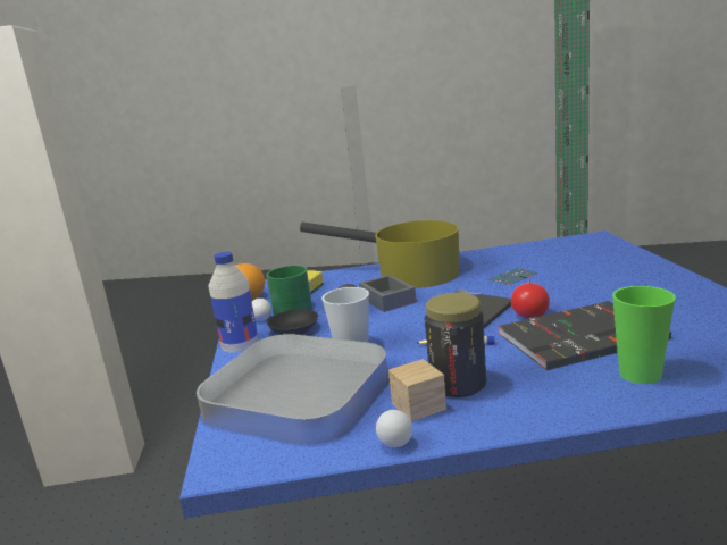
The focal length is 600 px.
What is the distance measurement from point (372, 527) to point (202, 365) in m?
1.374

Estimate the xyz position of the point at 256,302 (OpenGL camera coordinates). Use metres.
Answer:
(-0.198, -0.056, -1.104)

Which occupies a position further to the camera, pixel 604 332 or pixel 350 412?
pixel 604 332

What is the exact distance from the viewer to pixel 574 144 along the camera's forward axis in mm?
2605

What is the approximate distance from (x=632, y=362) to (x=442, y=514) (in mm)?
1100

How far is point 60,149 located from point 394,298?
1272 mm

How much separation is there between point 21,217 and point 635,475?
6.406 ft

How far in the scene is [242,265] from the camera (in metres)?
1.210

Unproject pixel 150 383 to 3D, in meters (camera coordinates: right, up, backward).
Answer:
(-0.955, -0.497, -2.671)

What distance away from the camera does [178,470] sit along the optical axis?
203.1 cm

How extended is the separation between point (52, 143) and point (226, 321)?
112.5cm

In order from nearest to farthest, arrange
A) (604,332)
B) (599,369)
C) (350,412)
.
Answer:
(350,412)
(599,369)
(604,332)

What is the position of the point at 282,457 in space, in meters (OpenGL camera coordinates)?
(-0.096, -0.219, -0.712)

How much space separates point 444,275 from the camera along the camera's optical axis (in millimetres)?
1201

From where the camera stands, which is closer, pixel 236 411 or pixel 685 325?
pixel 236 411

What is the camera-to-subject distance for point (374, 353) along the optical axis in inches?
35.38

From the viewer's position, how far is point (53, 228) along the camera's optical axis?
5.770 ft

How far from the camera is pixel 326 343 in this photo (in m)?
0.933

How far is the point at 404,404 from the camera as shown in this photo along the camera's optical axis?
75.9 centimetres

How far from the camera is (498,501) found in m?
1.744

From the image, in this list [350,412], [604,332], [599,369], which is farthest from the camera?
[604,332]

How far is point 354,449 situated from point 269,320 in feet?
1.311
